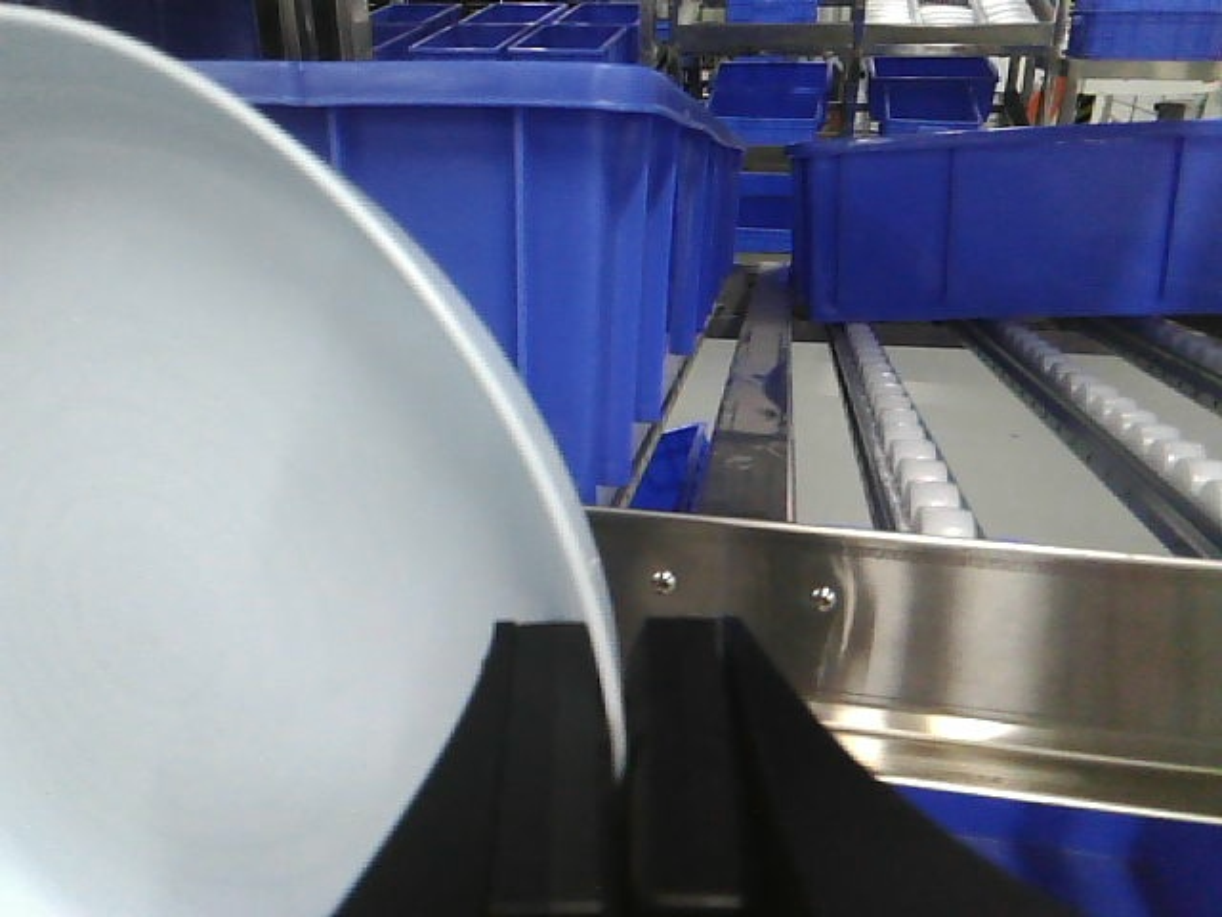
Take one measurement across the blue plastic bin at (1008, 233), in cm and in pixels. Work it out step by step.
Actual size ≈ 17.0 cm
Endpoints: (1005, 131), (1011, 316)
Size in the image = √((1011 - 1005)² + (316 - 131)²) = 185 px
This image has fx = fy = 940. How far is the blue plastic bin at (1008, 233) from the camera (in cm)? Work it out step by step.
Depth = focal length × actual size / size in the image = 940 × 17.0 / 185 = 86.4 cm
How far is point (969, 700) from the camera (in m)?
0.34
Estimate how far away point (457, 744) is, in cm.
8.8
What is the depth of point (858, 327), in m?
0.88
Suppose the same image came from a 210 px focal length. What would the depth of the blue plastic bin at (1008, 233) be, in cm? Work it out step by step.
Depth = focal length × actual size / size in the image = 210 × 17.0 / 185 = 19.3 cm
